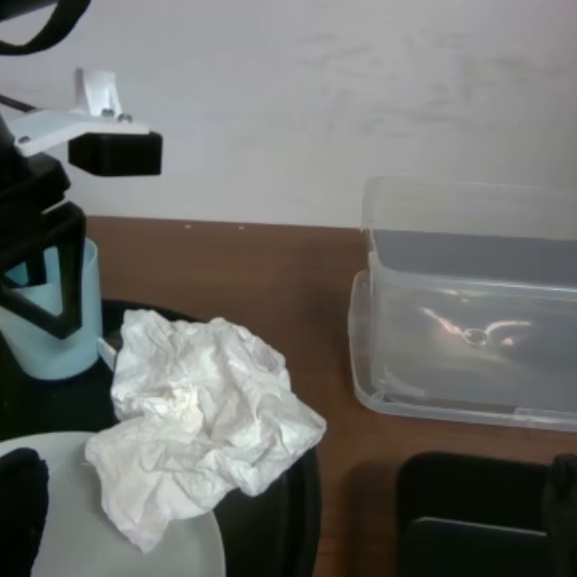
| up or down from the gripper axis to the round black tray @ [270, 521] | down |
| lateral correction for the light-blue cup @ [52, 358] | left |
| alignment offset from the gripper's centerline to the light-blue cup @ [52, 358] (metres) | 0.163 left, 0.118 down |
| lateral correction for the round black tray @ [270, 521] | left |
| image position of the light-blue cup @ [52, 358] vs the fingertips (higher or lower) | higher |
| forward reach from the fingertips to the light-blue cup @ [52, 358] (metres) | 0.225 |
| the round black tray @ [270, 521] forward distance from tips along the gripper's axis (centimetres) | 12.0 |
